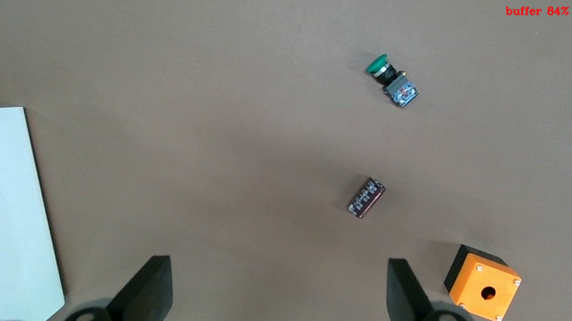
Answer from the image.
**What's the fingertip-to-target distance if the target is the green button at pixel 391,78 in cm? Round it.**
approx 42cm

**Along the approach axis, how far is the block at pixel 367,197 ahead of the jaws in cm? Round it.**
Something like 40cm.

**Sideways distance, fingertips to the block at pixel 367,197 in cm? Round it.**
Best guess: 11cm right.

